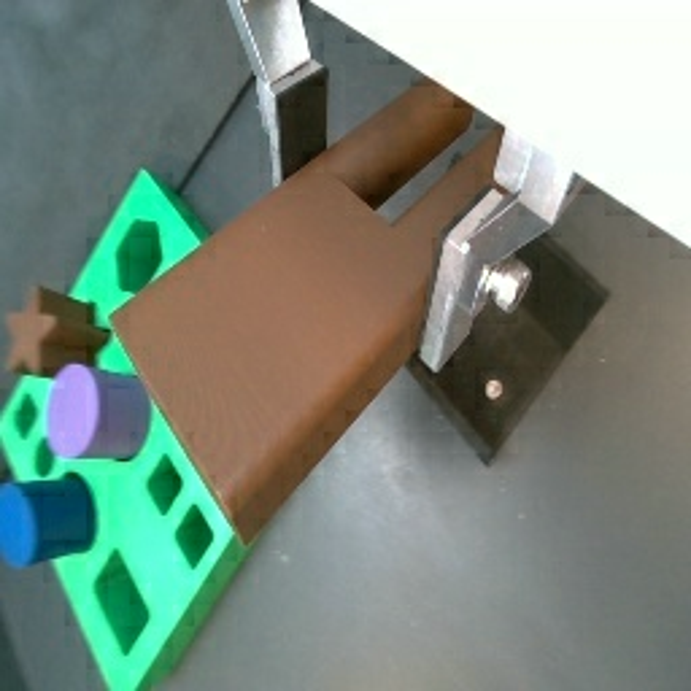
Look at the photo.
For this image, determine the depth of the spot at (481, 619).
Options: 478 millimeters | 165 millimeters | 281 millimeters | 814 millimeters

281 millimeters

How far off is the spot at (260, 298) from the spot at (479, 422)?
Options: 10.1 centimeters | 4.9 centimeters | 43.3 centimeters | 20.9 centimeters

20.9 centimeters

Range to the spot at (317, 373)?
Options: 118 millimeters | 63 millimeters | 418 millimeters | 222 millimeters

118 millimeters

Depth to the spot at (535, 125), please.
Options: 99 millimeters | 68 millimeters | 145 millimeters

68 millimeters

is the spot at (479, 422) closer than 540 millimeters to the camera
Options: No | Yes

Yes

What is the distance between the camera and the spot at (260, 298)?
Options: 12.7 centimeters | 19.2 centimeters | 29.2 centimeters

12.7 centimeters

